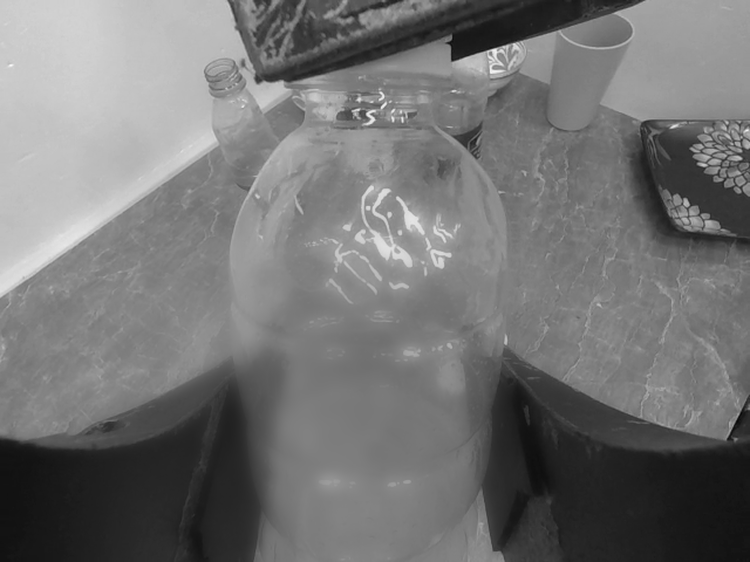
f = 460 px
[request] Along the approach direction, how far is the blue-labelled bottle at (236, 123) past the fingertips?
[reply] Around 11.8 inches
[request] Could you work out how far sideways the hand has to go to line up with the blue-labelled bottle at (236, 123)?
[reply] Left 5.2 inches
